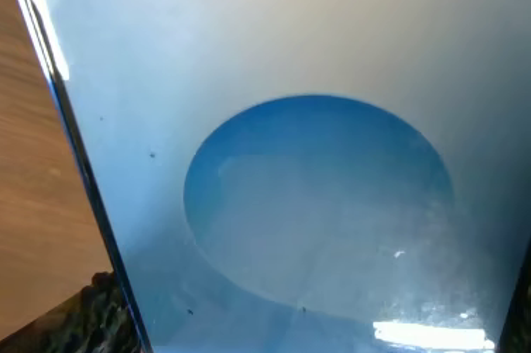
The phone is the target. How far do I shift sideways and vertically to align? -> left by 0.001 m and up by 0.057 m
